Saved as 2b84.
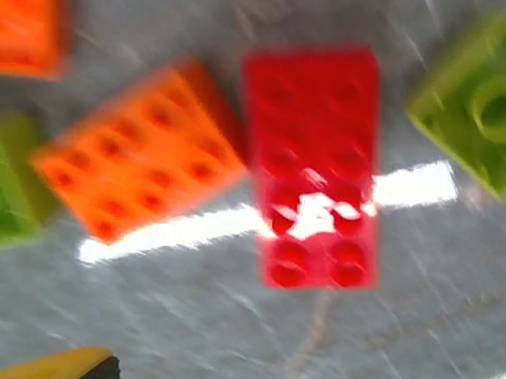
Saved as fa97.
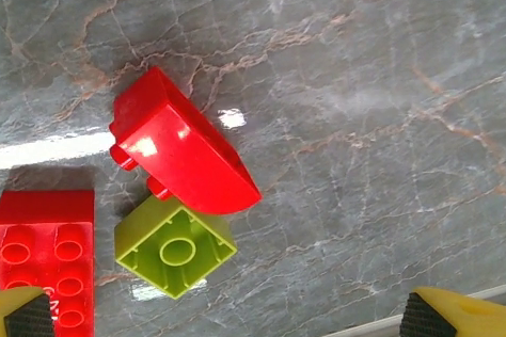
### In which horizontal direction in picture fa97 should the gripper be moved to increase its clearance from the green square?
right

